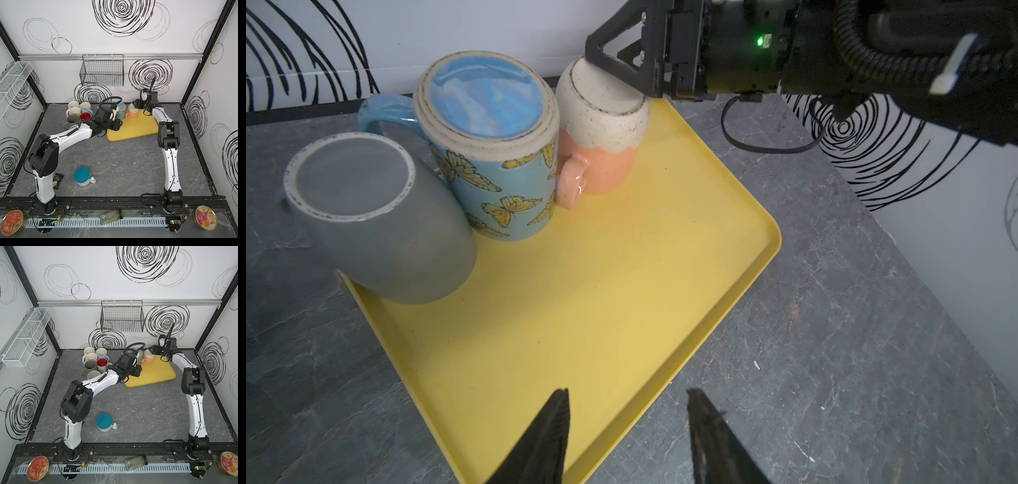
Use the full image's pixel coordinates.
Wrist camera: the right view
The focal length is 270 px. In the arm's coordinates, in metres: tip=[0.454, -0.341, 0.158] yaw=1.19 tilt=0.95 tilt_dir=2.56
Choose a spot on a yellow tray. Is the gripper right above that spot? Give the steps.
Yellow tray: at (601, 314)
Going straight down, the gripper lands at: (578, 394)
Gap right in the picture ≈ 0.016 m
Gap up in the picture ≈ 0.061 m
Picture right, in the arm's axes = (cos(yaw), sin(yaw)) = (cos(1.19), sin(1.19)) = (0.372, 0.928)
Picture up, in the arm's axes = (-sin(yaw), cos(yaw)) = (-0.928, 0.372)
Move = gap right * picture right + gap up * picture up = 0.016 * (0.372, 0.928) + 0.061 * (-0.928, 0.372) = (-0.051, 0.038) m
Target = tip + move = (0.454, -0.341) + (-0.051, 0.038) = (0.403, -0.303) m
Distance to move = sqrt((-0.051)^2 + 0.038^2) = 0.064 m
Lined up (within 0.02 m)? 0.064 >= 0.02, so no
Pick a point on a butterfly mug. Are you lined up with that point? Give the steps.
Butterfly mug: at (497, 167)
Going straight down, the gripper lands at: (578, 394)
Gap right in the picture ≈ -0.069 m
Gap up in the picture ≈ 0.117 m
Picture right, in the arm's axes = (cos(yaw), sin(yaw)) = (cos(1.19), sin(1.19)) = (0.372, 0.928)
Picture up, in the arm's axes = (-sin(yaw), cos(yaw)) = (-0.928, 0.372)
Move = gap right * picture right + gap up * picture up = -0.069 * (0.372, 0.928) + 0.117 * (-0.928, 0.372) = (-0.134, -0.021) m
Target = tip + move = (0.454, -0.341) + (-0.134, -0.021) = (0.320, -0.362) m
Distance to move = sqrt((-0.134)^2 + (-0.021)^2) = 0.136 m
Lined up (within 0.02 m)? 0.136 >= 0.02, so no
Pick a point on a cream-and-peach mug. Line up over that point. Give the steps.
Cream-and-peach mug: at (605, 142)
Going straight down, the gripper lands at: (578, 394)
Gap right in the picture ≈ 0.001 m
Gap up in the picture ≈ 0.183 m
Picture right, in the arm's axes = (cos(yaw), sin(yaw)) = (cos(1.19), sin(1.19)) = (0.372, 0.928)
Picture up, in the arm's axes = (-sin(yaw), cos(yaw)) = (-0.928, 0.372)
Move = gap right * picture right + gap up * picture up = 0.001 * (0.372, 0.928) + 0.183 * (-0.928, 0.372) = (-0.169, 0.069) m
Target = tip + move = (0.454, -0.341) + (-0.169, 0.069) = (0.285, -0.272) m
Distance to move = sqrt((-0.169)^2 + 0.069^2) = 0.183 m
Lined up already (within 0.02 m)? 0.183 >= 0.02, so no
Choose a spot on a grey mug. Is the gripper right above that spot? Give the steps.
Grey mug: at (384, 235)
Going straight down, the gripper lands at: (578, 394)
Gap right in the picture ≈ -0.117 m
Gap up in the picture ≈ 0.073 m
Picture right, in the arm's axes = (cos(yaw), sin(yaw)) = (cos(1.19), sin(1.19)) = (0.372, 0.928)
Picture up, in the arm's axes = (-sin(yaw), cos(yaw)) = (-0.928, 0.372)
Move = gap right * picture right + gap up * picture up = -0.117 * (0.372, 0.928) + 0.073 * (-0.928, 0.372) = (-0.111, -0.081) m
Target = tip + move = (0.454, -0.341) + (-0.111, -0.081) = (0.343, -0.422) m
Distance to move = sqrt((-0.111)^2 + (-0.081)^2) = 0.137 m
Lined up (within 0.02 m)? 0.137 >= 0.02, so no
